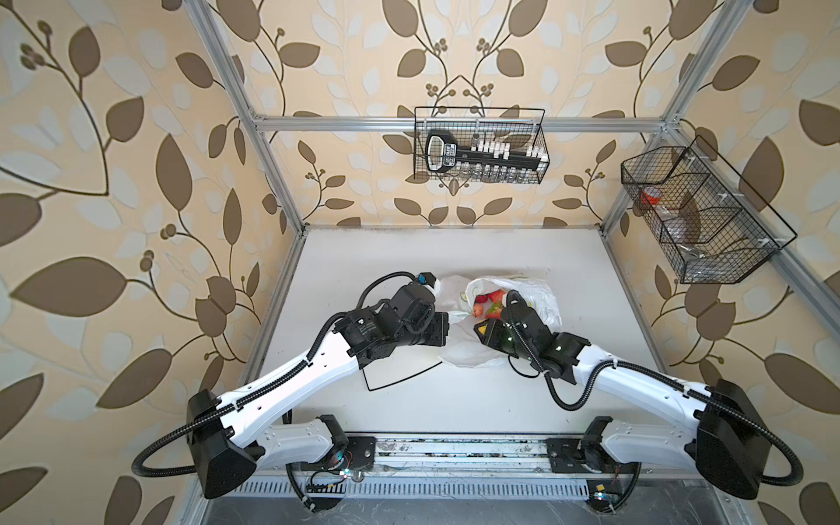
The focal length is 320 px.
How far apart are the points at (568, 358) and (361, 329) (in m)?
0.36
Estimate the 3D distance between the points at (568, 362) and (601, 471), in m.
0.31
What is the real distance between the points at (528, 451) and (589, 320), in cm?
43.2
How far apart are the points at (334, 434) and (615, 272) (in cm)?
98.5
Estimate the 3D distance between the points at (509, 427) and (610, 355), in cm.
38.8
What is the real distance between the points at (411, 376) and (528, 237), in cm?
66.4
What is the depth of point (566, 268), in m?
1.11
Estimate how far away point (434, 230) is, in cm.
123.9
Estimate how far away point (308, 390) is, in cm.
45.5
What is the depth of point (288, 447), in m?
0.53
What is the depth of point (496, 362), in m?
0.74
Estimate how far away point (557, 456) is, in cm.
74.3
